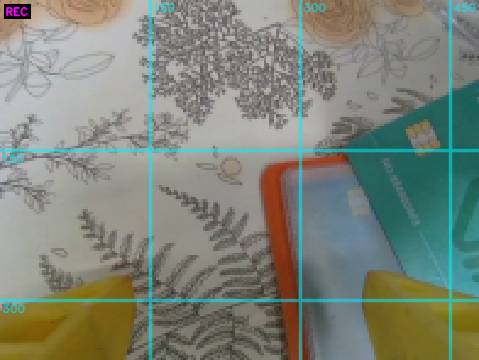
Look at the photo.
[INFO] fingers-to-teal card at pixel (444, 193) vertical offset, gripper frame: 0.014 metres up.
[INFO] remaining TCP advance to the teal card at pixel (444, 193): 0.030 metres.
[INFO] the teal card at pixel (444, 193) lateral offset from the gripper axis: 0.068 metres to the right.
